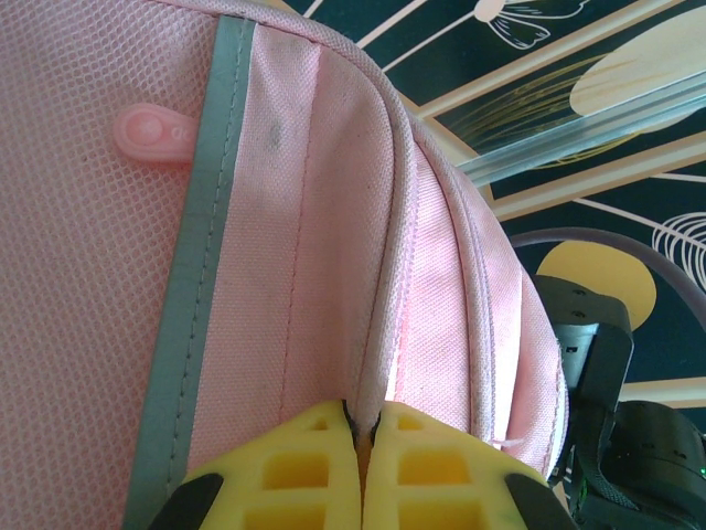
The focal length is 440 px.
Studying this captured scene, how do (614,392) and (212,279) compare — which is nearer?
(212,279)

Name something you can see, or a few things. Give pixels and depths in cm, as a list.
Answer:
- student bag [309,221]: 12.5 cm

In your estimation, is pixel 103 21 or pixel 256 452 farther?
pixel 103 21

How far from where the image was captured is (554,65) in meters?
0.539

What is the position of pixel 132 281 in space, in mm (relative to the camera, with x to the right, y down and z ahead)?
(-56, 3, 111)

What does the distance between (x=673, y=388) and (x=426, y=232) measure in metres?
0.726

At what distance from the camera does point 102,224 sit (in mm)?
112

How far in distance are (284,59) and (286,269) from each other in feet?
0.209

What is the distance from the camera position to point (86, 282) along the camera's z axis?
0.108 meters

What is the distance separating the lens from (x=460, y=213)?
132 millimetres

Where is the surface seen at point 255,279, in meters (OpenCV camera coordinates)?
(-0.026, 0.003, 0.120)

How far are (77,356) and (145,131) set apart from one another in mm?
60

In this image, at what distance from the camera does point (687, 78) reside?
0.630 m

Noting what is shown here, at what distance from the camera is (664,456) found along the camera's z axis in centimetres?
22.9

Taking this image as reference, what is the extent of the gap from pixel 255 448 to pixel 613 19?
1.915 ft

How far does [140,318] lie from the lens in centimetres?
11.0

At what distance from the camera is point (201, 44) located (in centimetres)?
12.7

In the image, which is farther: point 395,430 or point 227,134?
point 227,134
